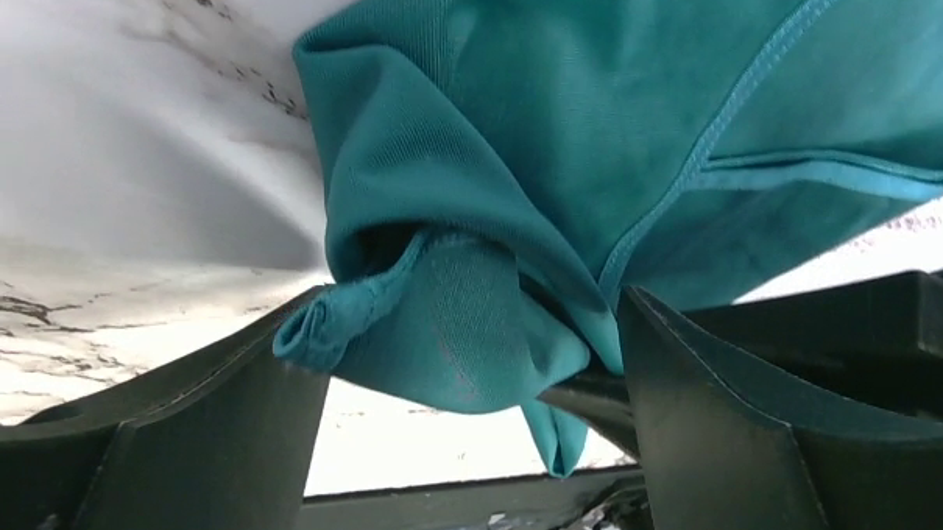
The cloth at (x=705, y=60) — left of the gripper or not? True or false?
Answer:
false
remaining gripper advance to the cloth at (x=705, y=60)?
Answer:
2.0 in in the pointing direction.
